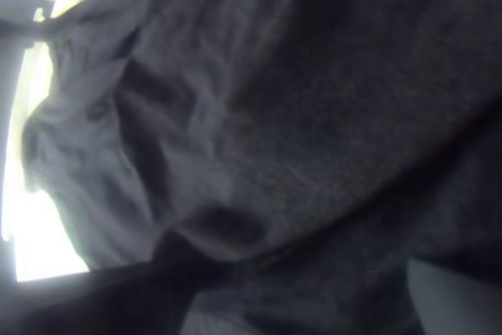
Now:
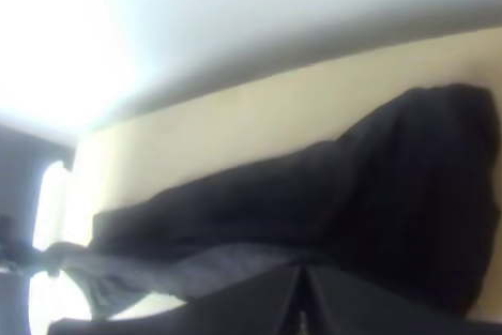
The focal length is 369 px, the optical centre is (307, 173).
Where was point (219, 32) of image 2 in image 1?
out of view
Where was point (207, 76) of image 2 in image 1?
out of view
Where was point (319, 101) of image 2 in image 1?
out of view
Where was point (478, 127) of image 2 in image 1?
out of view
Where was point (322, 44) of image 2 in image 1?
out of view
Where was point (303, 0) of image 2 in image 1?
out of view
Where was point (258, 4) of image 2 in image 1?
out of view
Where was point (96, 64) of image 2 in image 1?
out of view
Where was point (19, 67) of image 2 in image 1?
out of view
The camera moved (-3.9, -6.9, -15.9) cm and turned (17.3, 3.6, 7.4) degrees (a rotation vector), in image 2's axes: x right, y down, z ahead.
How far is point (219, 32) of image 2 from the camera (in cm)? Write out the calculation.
In image 1: out of view, so can't triangulate
Estimated depth ≈ 52.2 cm
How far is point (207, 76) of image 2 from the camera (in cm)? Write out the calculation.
In image 1: out of view, so can't triangulate
Estimated depth ≈ 67.1 cm
